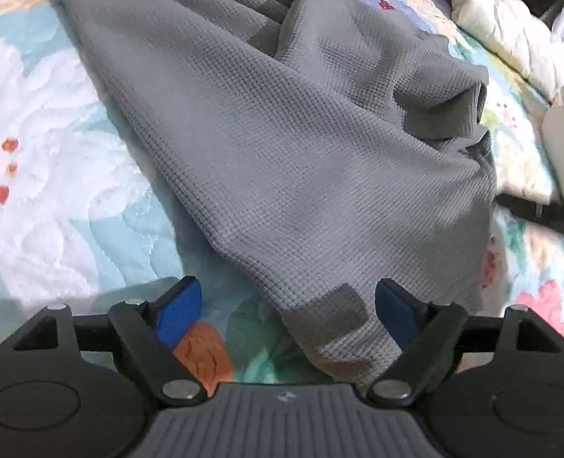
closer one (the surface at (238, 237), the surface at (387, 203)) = surface at (238, 237)
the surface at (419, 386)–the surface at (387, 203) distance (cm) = 14
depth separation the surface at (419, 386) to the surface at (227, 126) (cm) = 11
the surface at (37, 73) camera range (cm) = 15
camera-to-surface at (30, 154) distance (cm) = 14
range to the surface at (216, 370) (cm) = 14
